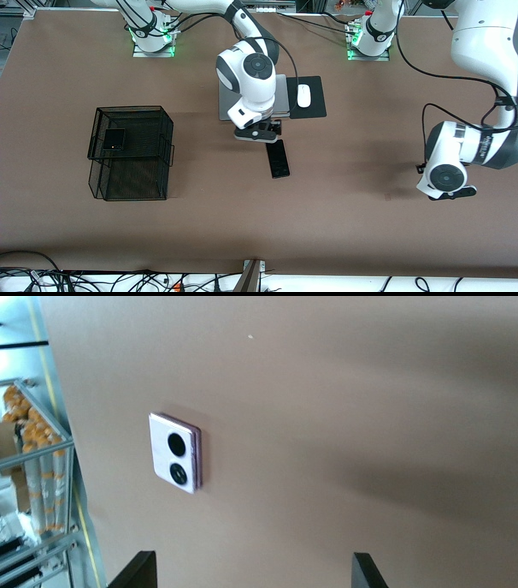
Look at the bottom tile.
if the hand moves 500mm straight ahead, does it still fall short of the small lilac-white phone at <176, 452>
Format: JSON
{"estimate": false}
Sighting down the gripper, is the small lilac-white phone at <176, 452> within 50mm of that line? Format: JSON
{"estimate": false}
